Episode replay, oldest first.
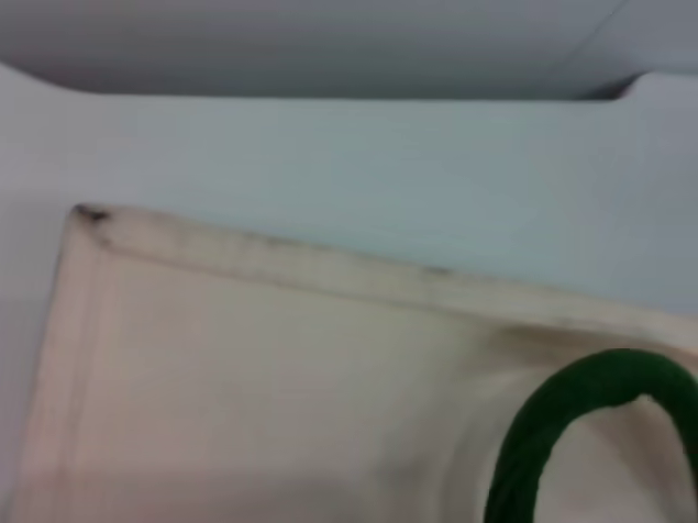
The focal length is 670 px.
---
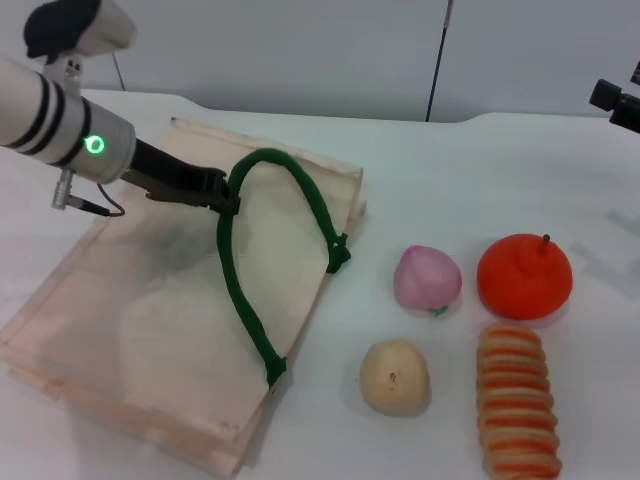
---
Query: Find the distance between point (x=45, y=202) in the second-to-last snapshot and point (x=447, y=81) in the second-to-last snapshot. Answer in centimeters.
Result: 22.8 centimetres
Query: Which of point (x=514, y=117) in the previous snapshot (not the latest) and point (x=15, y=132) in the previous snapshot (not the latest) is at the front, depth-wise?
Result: Point (x=15, y=132) in the previous snapshot (not the latest)
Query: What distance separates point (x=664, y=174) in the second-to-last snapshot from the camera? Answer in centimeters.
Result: 41.8 centimetres
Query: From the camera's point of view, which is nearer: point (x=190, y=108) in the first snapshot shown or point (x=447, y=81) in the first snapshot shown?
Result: Point (x=190, y=108) in the first snapshot shown
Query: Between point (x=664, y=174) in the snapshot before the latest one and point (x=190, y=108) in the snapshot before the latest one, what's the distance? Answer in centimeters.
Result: 29.0 centimetres
